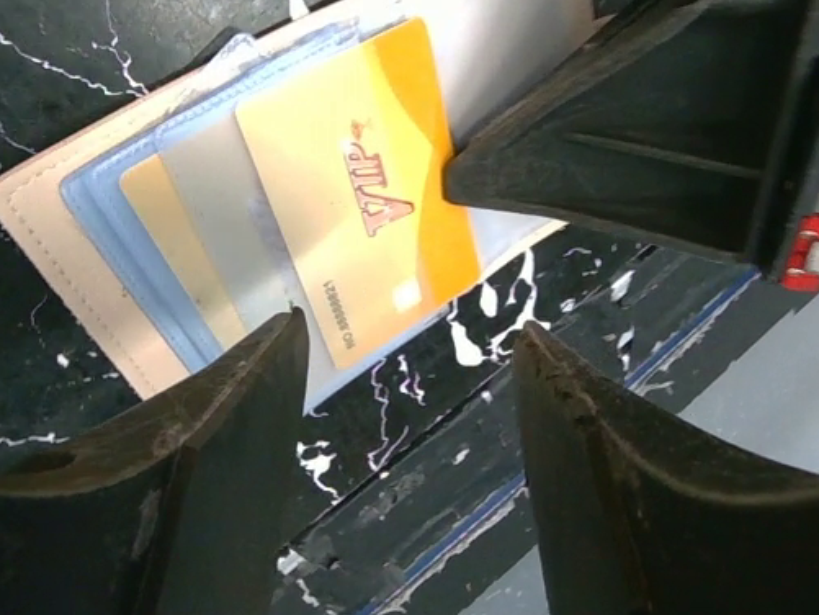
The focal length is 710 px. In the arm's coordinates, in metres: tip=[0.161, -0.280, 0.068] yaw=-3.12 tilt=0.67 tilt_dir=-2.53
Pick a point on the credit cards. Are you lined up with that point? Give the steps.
Credit cards: pixel (365, 208)
Where the gripper would land if lowered vertically: (311, 237)
Error right in the picture ≈ 0.016 m
Error up in the picture ≈ 0.004 m
Picture right, in the arm's axes = (cos(yaw), sin(yaw)) = (cos(-3.12), sin(-3.12)) = (-1.000, -0.022)
Picture up, in the arm's axes = (-sin(yaw), cos(yaw)) = (0.022, -1.000)
Move = error right × picture right + error up × picture up = 0.016 × (-1.000, -0.022) + 0.004 × (0.022, -1.000) = (-0.016, -0.004) m
New position = tip + move = (0.161, -0.280) + (-0.016, -0.004) = (0.145, -0.284) m
Length of the move = √((-0.016)² + (-0.004)²) = 0.016 m
Lined up (within 0.02 m)? 0.016 < 0.02, so yes
